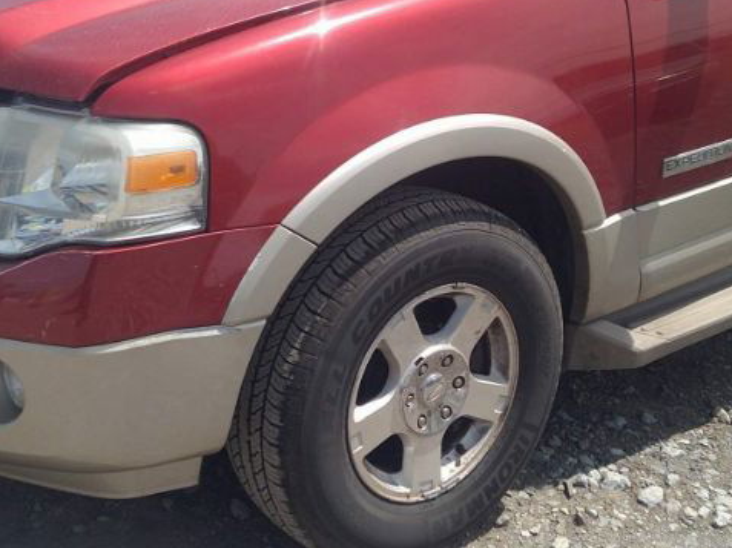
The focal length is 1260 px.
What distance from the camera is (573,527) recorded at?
3145mm

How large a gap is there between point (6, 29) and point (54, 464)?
85 cm

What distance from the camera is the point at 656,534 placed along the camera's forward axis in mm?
3132

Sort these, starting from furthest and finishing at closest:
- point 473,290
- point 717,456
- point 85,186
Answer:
point 717,456 → point 473,290 → point 85,186

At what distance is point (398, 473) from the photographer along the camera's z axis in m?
2.90

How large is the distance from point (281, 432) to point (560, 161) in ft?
2.89

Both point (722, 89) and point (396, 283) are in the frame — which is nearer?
point (396, 283)

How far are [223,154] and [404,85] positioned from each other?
436mm

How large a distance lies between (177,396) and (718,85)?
160 centimetres

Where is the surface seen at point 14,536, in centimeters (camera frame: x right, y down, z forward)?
(-82, 60, 299)

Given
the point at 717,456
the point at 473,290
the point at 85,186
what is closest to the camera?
the point at 85,186

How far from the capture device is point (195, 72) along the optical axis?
233 centimetres

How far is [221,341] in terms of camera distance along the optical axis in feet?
8.03

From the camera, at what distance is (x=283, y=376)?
2537mm

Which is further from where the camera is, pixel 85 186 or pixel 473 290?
pixel 473 290

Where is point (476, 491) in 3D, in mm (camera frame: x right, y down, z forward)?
(255, 500, 2983)

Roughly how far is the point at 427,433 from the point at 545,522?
1.61 ft

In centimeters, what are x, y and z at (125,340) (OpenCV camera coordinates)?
(-45, 12, 236)

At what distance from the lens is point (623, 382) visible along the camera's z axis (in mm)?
3841

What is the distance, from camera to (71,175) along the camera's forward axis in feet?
7.61

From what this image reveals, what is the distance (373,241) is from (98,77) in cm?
66

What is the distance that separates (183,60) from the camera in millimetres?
2348

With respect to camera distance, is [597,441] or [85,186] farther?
[597,441]
